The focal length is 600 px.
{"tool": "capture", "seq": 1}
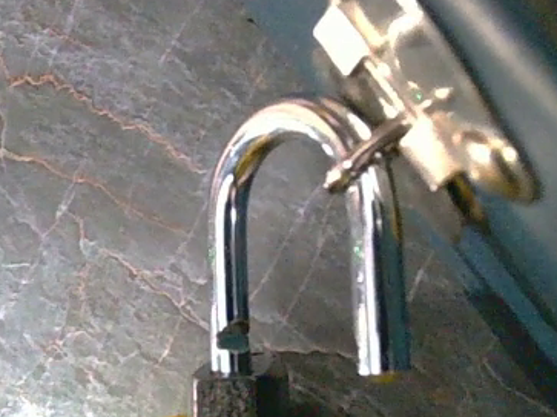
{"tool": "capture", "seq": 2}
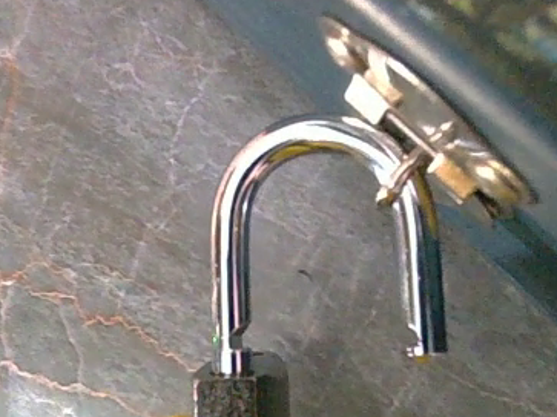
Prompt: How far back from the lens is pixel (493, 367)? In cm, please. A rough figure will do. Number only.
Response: 10

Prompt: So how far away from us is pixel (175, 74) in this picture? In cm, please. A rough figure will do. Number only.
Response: 13

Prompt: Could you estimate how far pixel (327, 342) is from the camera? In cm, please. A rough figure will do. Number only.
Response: 11

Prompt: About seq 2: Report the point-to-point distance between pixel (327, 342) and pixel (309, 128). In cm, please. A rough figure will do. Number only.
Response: 5

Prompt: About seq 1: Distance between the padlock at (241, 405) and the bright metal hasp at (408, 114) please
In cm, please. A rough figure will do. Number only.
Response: 4

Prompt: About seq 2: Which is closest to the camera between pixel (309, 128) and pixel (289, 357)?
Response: pixel (309, 128)

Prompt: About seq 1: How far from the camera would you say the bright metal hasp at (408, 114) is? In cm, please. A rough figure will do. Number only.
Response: 6

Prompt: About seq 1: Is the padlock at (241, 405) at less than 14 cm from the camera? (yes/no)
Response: yes

